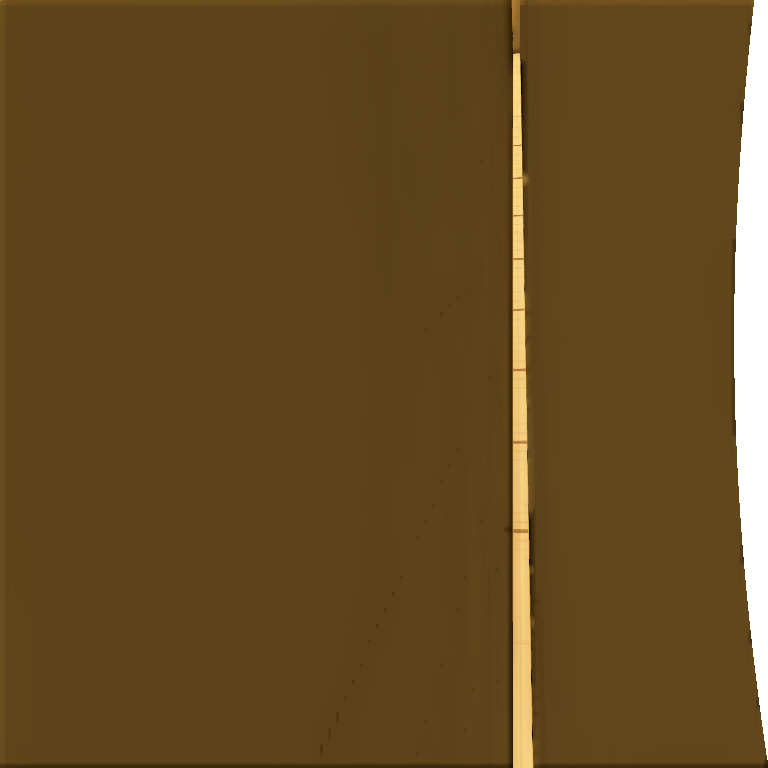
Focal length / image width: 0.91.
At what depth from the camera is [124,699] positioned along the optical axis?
0.08 metres

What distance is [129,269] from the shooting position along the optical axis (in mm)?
82

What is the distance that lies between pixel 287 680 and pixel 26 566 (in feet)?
0.26

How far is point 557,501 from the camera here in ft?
0.40

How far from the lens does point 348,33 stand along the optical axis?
0.617 ft

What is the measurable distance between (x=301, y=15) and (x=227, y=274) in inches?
2.85

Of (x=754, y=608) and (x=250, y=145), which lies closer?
(x=250, y=145)

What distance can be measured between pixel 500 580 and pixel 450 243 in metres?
0.84

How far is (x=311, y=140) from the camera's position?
153 mm

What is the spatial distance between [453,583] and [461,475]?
87 millimetres

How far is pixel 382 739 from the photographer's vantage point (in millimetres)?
217

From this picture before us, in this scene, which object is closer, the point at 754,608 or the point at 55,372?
the point at 55,372

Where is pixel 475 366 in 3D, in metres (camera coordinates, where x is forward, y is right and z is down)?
(0.654, 0.085, -0.016)

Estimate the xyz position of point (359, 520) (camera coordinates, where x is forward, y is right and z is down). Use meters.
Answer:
(0.191, -0.007, 0.037)

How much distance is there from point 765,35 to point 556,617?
17.748 ft

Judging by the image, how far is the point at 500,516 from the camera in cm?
121.0

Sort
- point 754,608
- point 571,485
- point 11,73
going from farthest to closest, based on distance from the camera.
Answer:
point 754,608 → point 571,485 → point 11,73

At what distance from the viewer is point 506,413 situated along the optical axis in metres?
1.70

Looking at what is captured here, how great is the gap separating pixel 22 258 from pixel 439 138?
0.36 m

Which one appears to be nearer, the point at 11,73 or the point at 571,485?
the point at 11,73

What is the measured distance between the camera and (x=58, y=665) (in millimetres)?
68

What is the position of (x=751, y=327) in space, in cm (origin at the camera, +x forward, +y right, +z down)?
(265.7, 138.9, -21.4)

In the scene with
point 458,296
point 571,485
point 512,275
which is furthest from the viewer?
point 512,275
